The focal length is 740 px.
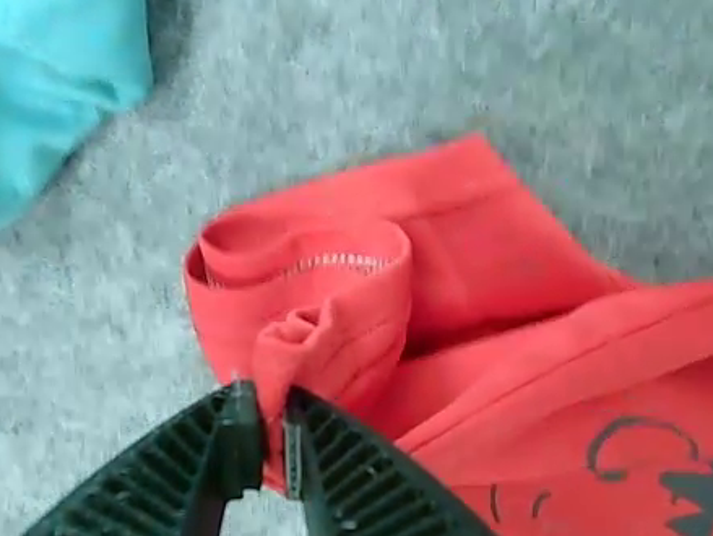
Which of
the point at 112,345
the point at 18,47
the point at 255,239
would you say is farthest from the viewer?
the point at 112,345

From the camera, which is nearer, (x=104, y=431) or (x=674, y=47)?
(x=674, y=47)

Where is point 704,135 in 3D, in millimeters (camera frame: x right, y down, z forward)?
(94, -36, 211)

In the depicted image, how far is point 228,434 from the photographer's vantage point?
117 mm

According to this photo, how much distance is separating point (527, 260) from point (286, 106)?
76 millimetres

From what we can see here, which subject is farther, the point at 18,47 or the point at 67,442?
the point at 67,442

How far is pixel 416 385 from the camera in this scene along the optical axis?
0.630ft

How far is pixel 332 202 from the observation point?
0.195 meters

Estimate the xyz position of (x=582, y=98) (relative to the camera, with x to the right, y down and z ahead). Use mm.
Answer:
(60, -46, 206)

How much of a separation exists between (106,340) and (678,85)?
6.95 inches

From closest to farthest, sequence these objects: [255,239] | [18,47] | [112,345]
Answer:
[18,47] < [255,239] < [112,345]

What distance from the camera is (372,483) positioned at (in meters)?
0.102

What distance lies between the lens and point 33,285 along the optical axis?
213 mm

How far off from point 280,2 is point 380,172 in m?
0.051

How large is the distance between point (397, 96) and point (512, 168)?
1.46 inches

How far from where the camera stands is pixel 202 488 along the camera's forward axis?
0.103 meters

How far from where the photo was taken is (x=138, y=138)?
0.662 feet

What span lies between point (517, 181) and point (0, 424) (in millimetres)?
174

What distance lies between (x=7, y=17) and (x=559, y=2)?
0.444 ft

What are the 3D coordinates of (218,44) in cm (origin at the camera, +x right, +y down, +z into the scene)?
(-3.7, -5.9, 19.5)

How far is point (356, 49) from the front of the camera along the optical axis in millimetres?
198

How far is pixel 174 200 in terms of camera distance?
0.681 ft
